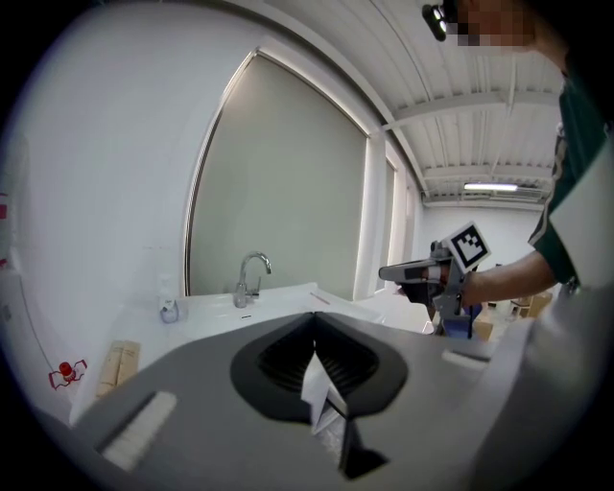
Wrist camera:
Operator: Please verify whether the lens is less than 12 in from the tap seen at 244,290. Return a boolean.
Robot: false
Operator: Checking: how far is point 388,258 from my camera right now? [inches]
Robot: about 88.2 in
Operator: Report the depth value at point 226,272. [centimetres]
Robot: about 70.5 cm
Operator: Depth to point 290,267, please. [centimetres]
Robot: about 97.0 cm
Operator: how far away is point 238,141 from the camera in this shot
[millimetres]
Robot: about 667 mm
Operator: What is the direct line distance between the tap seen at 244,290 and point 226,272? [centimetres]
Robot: about 21.4 cm
